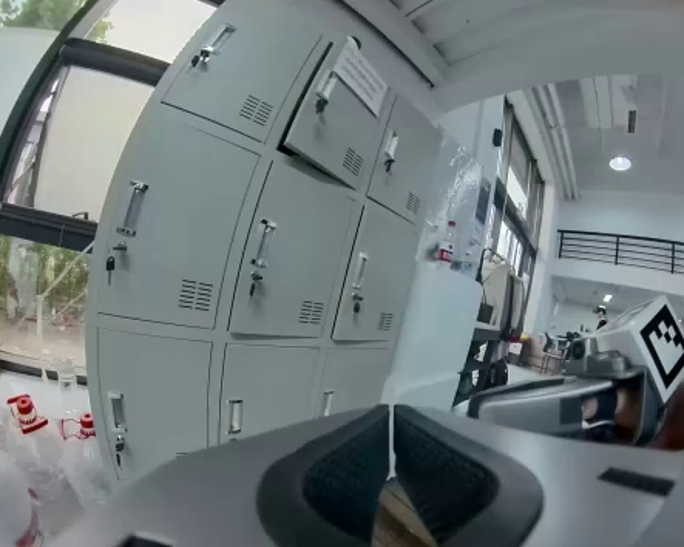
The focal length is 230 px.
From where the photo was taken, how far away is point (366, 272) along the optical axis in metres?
0.740

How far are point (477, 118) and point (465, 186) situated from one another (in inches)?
61.28

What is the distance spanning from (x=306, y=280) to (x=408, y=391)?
0.598m

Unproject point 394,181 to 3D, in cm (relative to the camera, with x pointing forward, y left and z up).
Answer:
(76.6, -17.3, 32.1)

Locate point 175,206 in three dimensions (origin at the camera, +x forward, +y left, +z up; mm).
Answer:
(459, 360, 145)

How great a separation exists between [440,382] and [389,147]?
100.9 centimetres

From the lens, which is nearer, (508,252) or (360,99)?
(360,99)

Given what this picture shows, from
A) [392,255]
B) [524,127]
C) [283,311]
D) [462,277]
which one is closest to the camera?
[283,311]

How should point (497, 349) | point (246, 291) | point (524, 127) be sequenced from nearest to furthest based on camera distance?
1. point (246, 291)
2. point (497, 349)
3. point (524, 127)

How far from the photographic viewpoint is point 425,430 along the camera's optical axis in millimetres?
74

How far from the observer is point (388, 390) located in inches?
32.97

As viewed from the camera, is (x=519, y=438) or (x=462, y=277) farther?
(x=462, y=277)

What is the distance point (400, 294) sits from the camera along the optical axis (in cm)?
83.7

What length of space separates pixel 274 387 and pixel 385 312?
43.3cm

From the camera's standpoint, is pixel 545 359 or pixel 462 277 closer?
pixel 462 277

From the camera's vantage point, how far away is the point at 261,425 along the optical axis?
0.591 m

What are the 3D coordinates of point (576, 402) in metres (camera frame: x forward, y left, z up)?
(0.092, -0.152, -0.086)

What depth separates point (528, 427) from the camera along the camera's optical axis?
4.21 inches

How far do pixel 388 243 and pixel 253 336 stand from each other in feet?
1.654

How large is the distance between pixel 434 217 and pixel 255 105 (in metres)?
0.760

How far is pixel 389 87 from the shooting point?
0.709 m

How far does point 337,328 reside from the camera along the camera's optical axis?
697mm

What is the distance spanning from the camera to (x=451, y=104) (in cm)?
148.3
